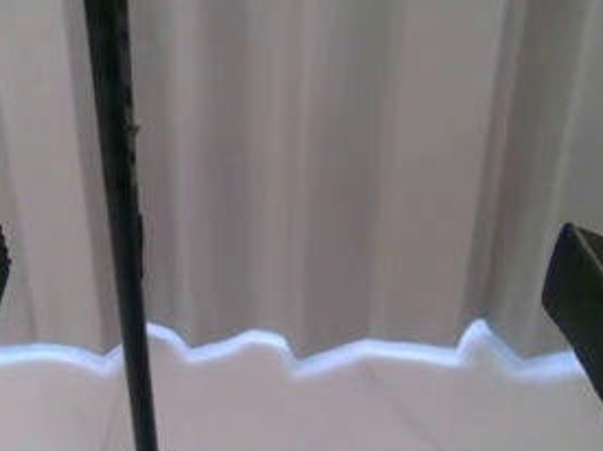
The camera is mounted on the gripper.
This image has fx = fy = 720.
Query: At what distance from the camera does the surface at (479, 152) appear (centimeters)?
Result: I'd say 108.5 centimeters.
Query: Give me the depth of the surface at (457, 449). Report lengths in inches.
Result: It's roughly 43.6 inches from the lens.
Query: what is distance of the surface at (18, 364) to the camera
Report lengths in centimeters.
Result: The camera is 118.7 centimeters from the surface at (18, 364).
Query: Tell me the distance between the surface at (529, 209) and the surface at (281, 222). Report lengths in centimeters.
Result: That's roughly 38.1 centimeters.
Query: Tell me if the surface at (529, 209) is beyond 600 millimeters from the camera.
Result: Yes.
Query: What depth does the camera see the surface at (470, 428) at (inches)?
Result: 45.1 inches from the camera.
